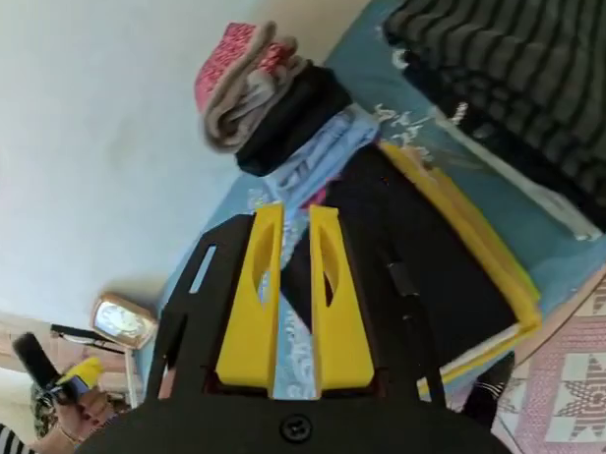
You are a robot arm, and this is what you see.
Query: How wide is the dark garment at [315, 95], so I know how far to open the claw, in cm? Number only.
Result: 9.1
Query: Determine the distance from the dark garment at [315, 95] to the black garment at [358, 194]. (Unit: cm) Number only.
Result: 20.8
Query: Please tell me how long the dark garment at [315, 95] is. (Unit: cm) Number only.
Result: 25.2
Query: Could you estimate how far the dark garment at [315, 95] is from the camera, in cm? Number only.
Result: 48.1
